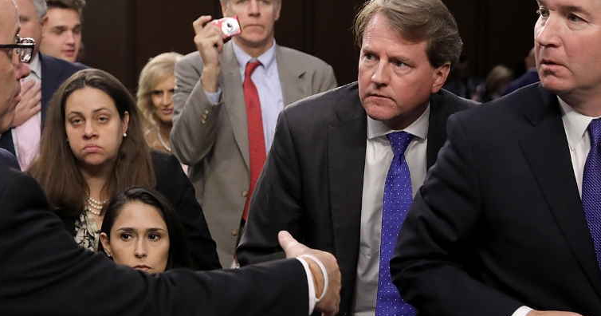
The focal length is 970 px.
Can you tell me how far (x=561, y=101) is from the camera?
6.25ft

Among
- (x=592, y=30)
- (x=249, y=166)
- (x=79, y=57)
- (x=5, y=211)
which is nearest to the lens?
(x=5, y=211)

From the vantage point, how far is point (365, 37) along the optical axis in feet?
7.38

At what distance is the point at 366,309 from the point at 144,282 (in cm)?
79

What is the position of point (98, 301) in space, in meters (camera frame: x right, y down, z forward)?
(-0.31, 0.22, 1.47)

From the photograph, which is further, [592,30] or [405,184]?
[405,184]

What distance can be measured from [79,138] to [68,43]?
158 centimetres

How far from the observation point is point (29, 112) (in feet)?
11.1

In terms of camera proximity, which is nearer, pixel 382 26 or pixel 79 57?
pixel 382 26

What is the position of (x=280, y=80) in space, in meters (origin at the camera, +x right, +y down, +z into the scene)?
(-0.08, -0.31, 3.94)

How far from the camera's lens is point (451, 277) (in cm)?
183

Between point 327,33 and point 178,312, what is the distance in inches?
304

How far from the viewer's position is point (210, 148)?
3684mm

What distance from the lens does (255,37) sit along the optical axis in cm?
394

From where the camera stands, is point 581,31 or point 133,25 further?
point 133,25

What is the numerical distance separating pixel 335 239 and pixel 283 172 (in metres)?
0.20

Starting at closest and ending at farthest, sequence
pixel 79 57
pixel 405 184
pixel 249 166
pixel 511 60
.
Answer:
pixel 405 184, pixel 249 166, pixel 79 57, pixel 511 60

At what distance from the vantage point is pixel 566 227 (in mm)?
1765

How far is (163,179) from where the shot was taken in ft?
10.2

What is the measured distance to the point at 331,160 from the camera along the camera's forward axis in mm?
2201

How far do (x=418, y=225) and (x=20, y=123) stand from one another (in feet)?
6.37

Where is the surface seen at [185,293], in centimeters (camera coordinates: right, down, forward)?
(-18, 22, 154)

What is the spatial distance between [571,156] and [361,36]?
68 cm
